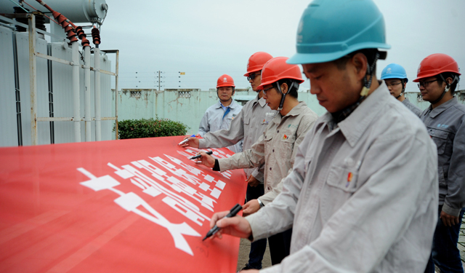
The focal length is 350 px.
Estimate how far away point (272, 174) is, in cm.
205.0
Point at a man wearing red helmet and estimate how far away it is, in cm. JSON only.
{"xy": [275, 141], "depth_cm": 207.3}
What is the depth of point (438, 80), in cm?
239.4
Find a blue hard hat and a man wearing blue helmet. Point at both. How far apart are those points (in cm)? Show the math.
Blue hard hat: at (394, 72), depth ≈ 337.7 cm
Man wearing blue helmet: at (398, 85), depth ≈ 336.5 cm
Difference in the image plane ≈ 13.5 cm
Depth difference = 337.7 − 336.5 = 1.2 cm
Total distance = √(difference in the image plane² + depth difference²) = √(13.5² + 1.2²) = 13.6 cm
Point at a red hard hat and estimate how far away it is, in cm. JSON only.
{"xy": [436, 66], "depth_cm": 238.2}
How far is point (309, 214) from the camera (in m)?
1.23
